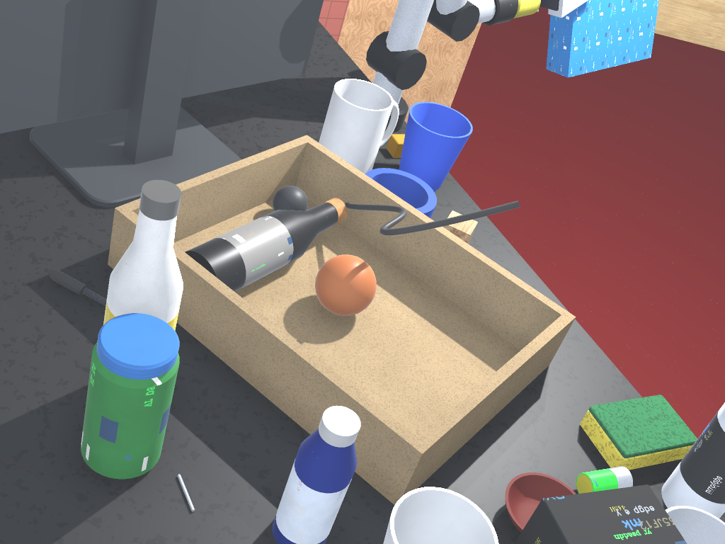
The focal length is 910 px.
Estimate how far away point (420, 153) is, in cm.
121.3
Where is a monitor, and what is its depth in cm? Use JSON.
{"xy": [140, 76], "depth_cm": 103.9}
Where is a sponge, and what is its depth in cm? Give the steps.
Pixel: (638, 432)
Edge pixels: (633, 398), (644, 466)
Size in the image = √((644 - 633)² + (466 - 398)²) = 69 px
True size ≈ 7.5 cm
Distance from the camera = focal length · true size / size in the image = 910 · 7.5 / 69 = 98.9 cm
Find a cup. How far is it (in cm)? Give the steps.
Pixel: (430, 146)
Edge pixels: (410, 173), (448, 107)
Size in the image = √((448 - 410)² + (173 - 107)²) = 76 px
True size ≈ 11.0 cm
Distance from the camera = focal length · true size / size in the image = 910 · 11.0 / 76 = 131.7 cm
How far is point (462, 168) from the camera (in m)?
2.790
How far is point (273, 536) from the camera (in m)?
0.763
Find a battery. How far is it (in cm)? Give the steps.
Pixel: (604, 479)
Edge pixels: (576, 483), (631, 475)
Size in the image = √((631 - 576)² + (483 - 475)²) = 56 px
True size ≈ 5.6 cm
Distance from the camera = focal length · true size / size in the image = 910 · 5.6 / 56 = 91.0 cm
